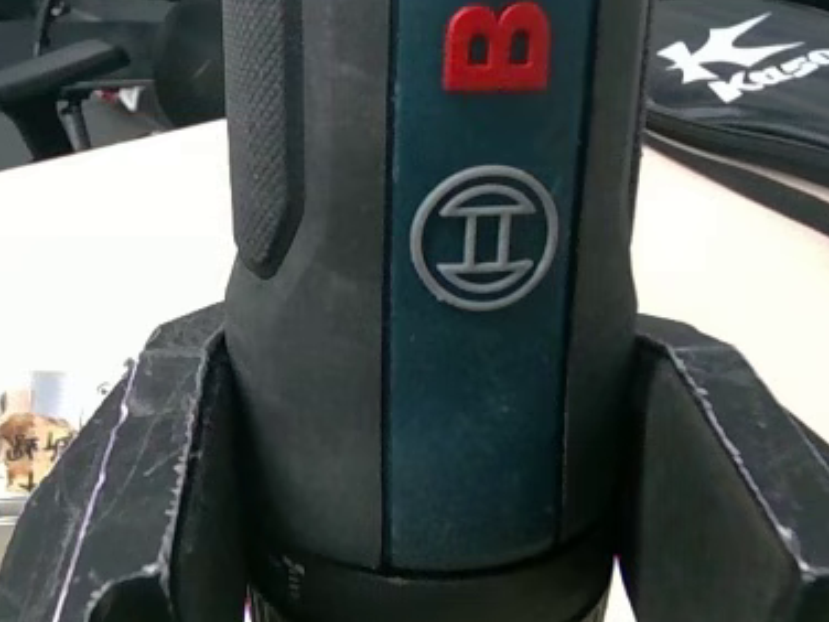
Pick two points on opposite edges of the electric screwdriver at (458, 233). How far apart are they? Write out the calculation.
Real size ≈ 3.3 cm
Opposite edges: (234, 233), (629, 233)
Size in pixels = 629 - 234 = 395 px
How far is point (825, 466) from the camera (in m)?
0.06
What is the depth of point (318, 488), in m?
0.07
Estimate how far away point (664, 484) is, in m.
0.07
